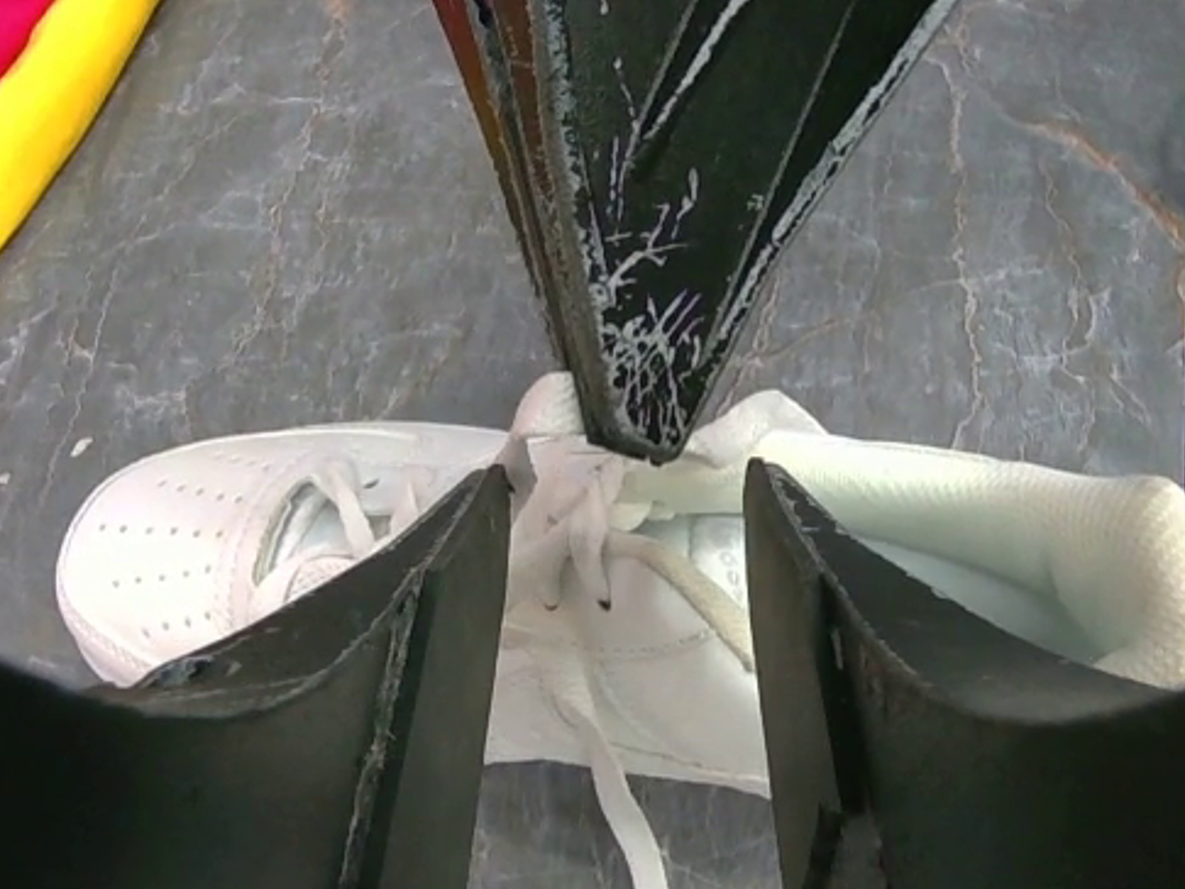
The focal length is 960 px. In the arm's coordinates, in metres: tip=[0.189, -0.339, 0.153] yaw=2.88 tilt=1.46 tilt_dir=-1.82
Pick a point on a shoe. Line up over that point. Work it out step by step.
Shoe: at (626, 648)
Going straight down, the gripper lands at: (626, 489)
Offset right in the image ≈ -0.005 m
Offset up in the image ≈ -0.014 m
Image right, in the arm's axes = (cos(yaw), sin(yaw)) = (cos(2.88), sin(2.88)) = (-0.966, 0.259)
Image up, in the arm's axes = (-sin(yaw), cos(yaw)) = (-0.259, -0.966)
Move = offset right · image right + offset up · image up = -0.005 · (-0.966, 0.259) + (-0.014) · (-0.259, -0.966) = (0.008, 0.012) m
Target = tip + move = (0.189, -0.339) + (0.008, 0.012) = (0.197, -0.327) m
Distance to move = √(0.008² + 0.012²) = 0.014 m
Lined up already (within 0.02 m)? 0.014 < 0.02, so yes
